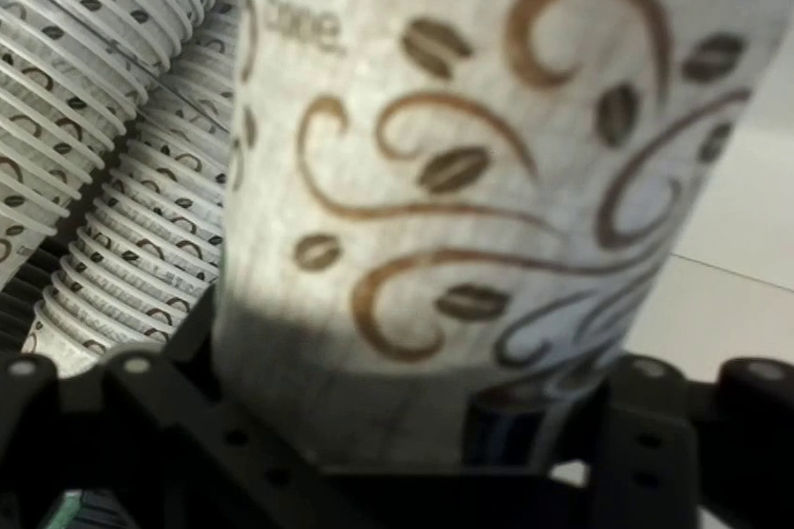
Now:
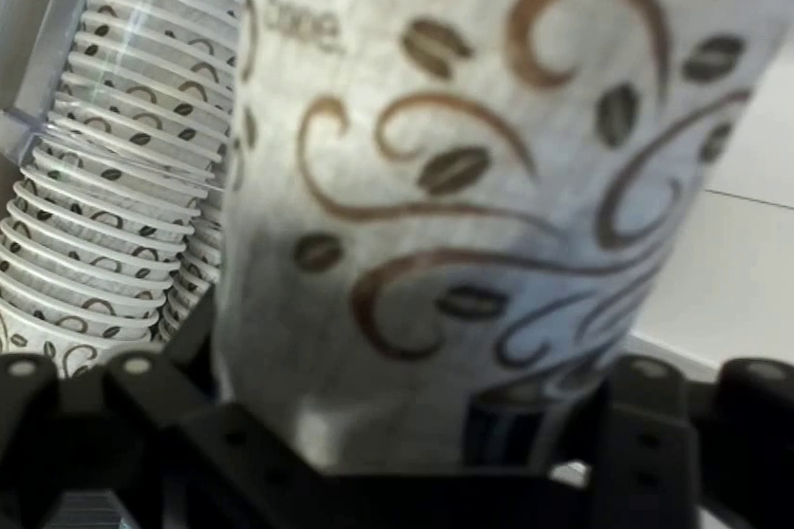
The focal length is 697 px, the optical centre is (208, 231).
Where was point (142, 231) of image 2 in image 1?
[72, 102]
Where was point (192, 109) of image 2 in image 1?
out of view
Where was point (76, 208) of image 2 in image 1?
[8, 58]
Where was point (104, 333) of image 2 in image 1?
[7, 199]
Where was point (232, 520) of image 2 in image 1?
on the gripper
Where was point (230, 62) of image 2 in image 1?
out of view
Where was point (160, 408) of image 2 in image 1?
on the gripper
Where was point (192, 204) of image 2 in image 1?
[131, 98]
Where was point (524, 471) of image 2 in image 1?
on the gripper
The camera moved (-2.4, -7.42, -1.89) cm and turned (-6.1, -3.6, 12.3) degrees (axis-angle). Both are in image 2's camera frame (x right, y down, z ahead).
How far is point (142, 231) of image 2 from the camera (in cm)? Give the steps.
Same point in image 1: (72, 102)
Lens distortion: small
Without the rotation = (72, 102) rotated by (6.1, 3.6, -12.3) degrees = (82, 54)
Shift in y = 54 - 231 = -177 px
Pixels from centre = 54 - 231 = -177 px
Depth = (focal length * move down - pixels from centre * move ahead) / shift = (697 * (-7.42) - (-177) * (-1.89)) / (-177) = (-5171.74 - 334.53) / (-177) = -5506.27 / (-177) = 31.1 cm
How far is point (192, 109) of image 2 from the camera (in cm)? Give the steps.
Same point in image 1: out of view, so can't triangulate
Depth by eye ~ 30.7 cm
